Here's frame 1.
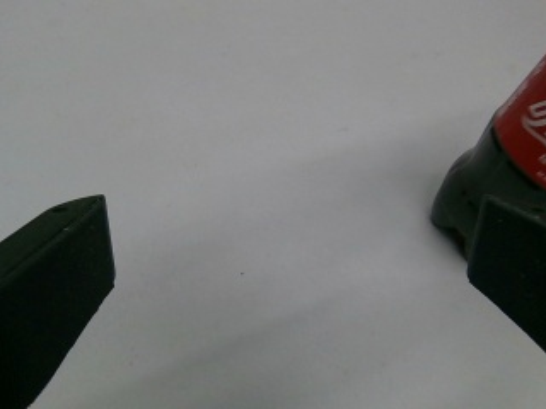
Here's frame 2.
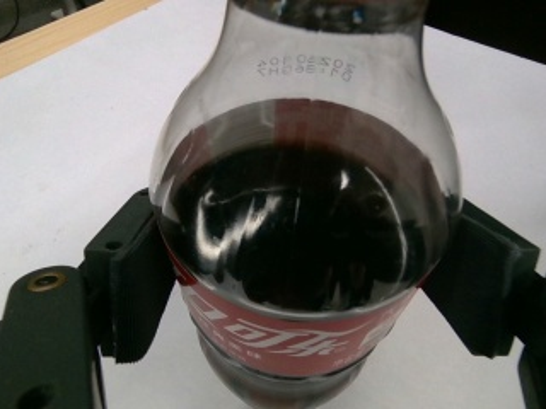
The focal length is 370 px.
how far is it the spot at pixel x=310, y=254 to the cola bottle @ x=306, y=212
0.008 m.

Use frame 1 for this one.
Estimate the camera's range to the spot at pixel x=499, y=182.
0.149 m.

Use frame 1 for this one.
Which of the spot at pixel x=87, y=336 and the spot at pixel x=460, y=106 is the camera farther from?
The spot at pixel x=460, y=106.

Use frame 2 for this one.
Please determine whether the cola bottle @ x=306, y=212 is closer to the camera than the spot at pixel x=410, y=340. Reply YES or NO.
YES.

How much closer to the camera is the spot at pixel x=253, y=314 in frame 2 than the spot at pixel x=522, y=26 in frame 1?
0.264 m.

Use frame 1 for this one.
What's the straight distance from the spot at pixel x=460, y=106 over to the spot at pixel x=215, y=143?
0.176 m.

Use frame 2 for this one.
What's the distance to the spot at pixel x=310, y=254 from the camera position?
0.066 m.

